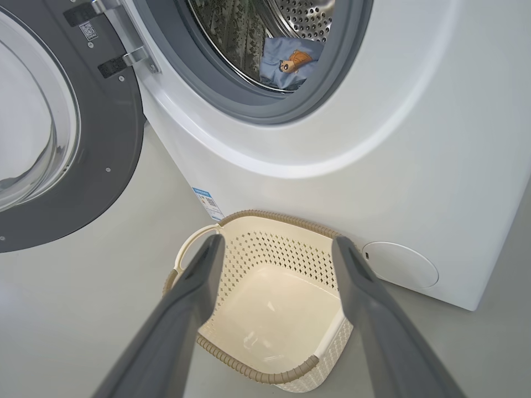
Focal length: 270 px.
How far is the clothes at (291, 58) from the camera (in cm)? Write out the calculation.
Real span ≈ 7.4 cm
Edges: (285, 89), (295, 38)
Span in the image = √((295 - 285)² + (89 - 38)²) = 52 px
Distance = focal length · real span / span in the image = 270 · 7.4 / 52 = 38.4 cm
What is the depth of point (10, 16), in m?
0.305
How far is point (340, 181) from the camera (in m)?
0.329
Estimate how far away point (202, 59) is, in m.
0.402
